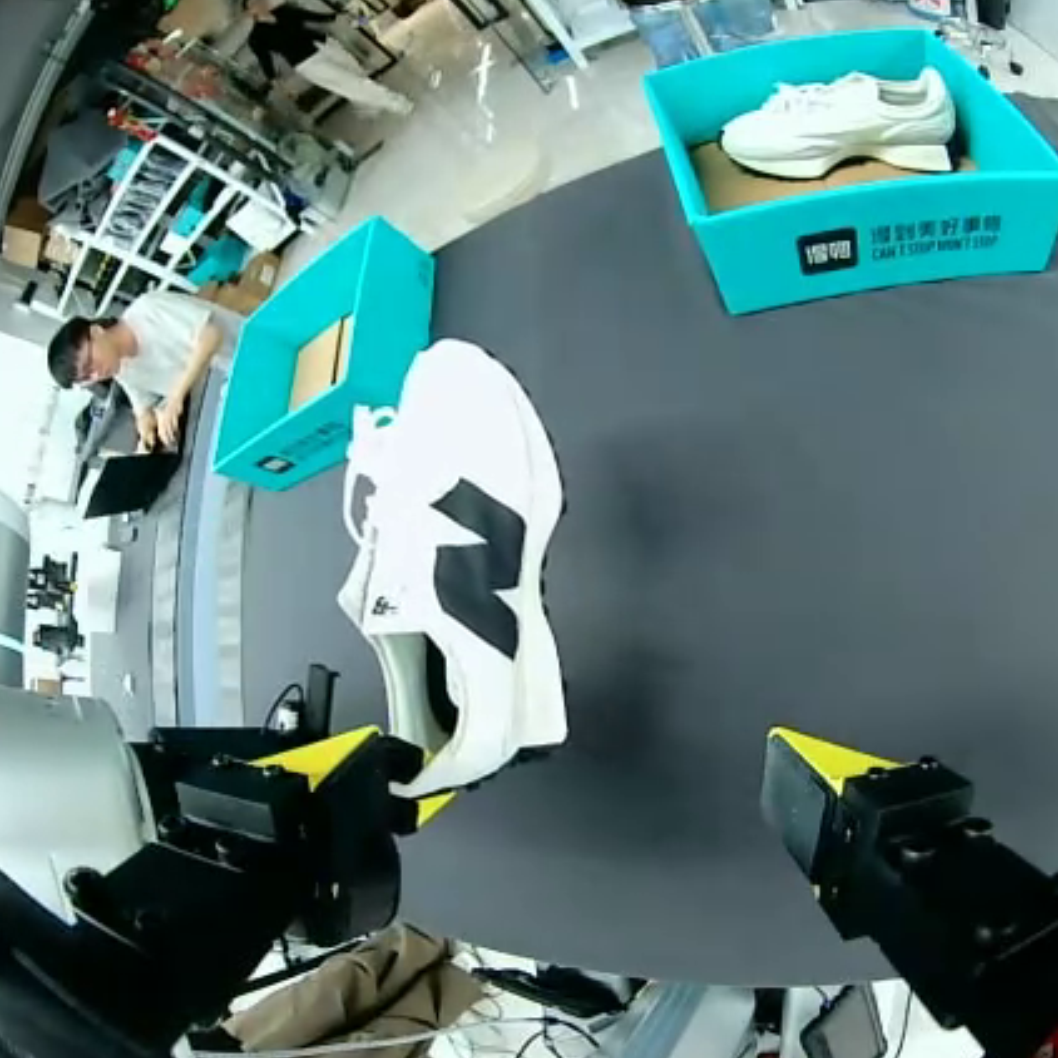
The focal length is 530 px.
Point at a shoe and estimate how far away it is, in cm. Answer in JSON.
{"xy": [457, 462], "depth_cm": 30.2}
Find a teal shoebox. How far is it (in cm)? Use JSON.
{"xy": [369, 287], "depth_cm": 58.0}
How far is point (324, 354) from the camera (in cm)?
80.5
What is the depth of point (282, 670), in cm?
72.9
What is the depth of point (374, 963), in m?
1.089
